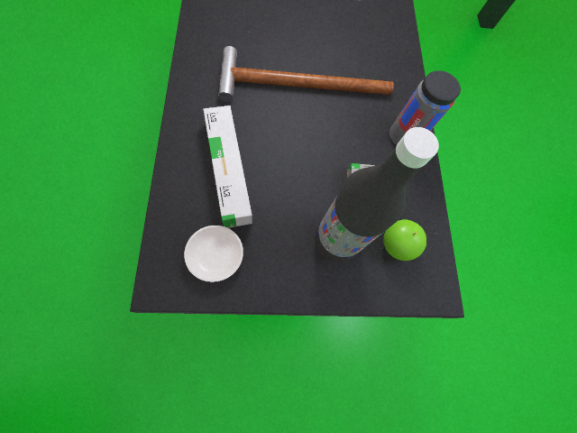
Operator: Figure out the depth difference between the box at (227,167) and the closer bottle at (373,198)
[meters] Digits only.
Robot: 0.194
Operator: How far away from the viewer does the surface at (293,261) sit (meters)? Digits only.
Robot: 0.539
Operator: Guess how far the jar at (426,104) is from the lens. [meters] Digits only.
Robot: 0.518
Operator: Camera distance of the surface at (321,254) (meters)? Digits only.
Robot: 0.544
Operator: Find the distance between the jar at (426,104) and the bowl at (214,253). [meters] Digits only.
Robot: 0.408
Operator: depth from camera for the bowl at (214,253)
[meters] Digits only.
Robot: 0.526
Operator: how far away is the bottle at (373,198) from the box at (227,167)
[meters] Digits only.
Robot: 0.277
